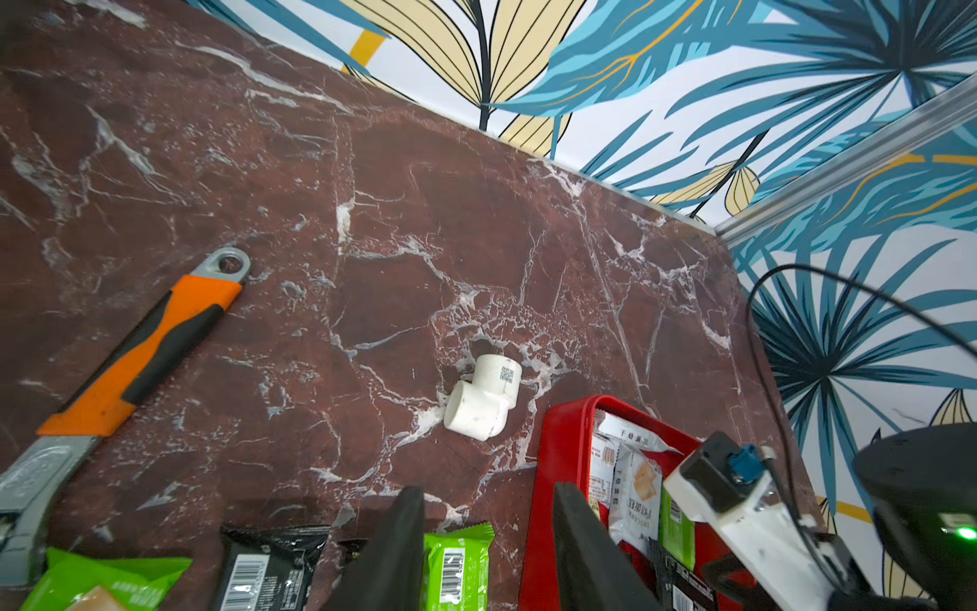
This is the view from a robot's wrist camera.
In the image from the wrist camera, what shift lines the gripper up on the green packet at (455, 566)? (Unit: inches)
0.8 to the left and 5.9 down

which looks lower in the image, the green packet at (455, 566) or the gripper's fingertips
the green packet at (455, 566)

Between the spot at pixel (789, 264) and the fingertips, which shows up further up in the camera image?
the spot at pixel (789, 264)

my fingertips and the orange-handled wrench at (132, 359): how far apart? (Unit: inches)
8.2

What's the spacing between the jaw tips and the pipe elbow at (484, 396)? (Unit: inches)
6.1

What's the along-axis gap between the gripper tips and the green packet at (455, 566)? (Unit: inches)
2.4

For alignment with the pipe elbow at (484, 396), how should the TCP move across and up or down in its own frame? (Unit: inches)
0.1 to the left and 3.2 down

